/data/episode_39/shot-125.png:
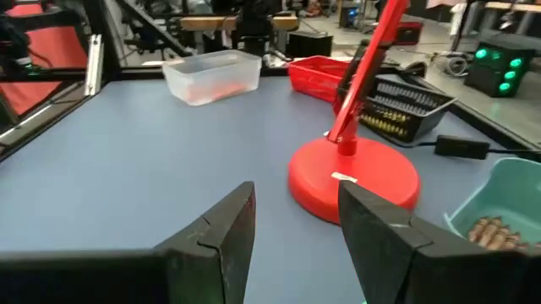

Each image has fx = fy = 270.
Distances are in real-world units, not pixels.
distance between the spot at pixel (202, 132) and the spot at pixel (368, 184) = 265 millimeters
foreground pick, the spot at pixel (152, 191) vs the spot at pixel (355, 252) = the spot at pixel (355, 252)
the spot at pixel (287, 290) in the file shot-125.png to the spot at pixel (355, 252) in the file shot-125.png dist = 144 millimeters
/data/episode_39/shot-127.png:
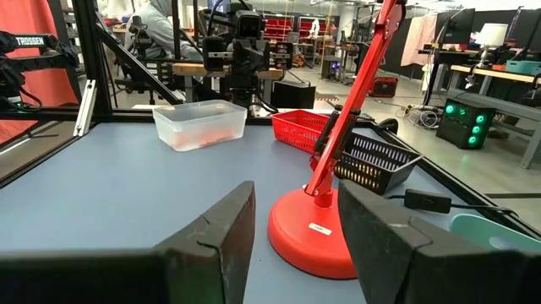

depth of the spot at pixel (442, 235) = 64 millimeters
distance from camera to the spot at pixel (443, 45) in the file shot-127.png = 3468 millimeters
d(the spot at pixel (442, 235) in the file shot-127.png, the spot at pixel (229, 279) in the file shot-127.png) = 52 millimeters
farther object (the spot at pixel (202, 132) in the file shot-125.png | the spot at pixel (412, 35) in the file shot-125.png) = the spot at pixel (412, 35) in the file shot-125.png
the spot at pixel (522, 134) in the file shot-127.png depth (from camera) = 2851 millimeters
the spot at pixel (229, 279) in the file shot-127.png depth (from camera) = 69 millimeters
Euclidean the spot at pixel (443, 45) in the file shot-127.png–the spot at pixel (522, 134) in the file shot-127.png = 1391 millimeters
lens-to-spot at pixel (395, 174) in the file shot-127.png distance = 411 millimeters
